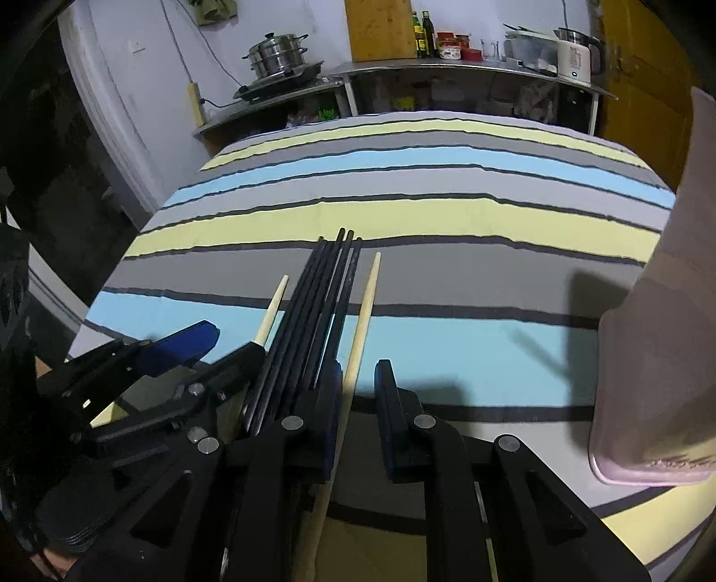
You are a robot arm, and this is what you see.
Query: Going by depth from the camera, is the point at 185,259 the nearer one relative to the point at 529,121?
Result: Yes.
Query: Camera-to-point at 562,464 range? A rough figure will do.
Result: 0.08 m.
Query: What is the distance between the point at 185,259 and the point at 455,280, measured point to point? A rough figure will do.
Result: 0.23 m.
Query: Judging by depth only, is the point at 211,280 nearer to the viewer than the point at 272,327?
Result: No.
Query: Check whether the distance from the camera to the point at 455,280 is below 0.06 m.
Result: No.
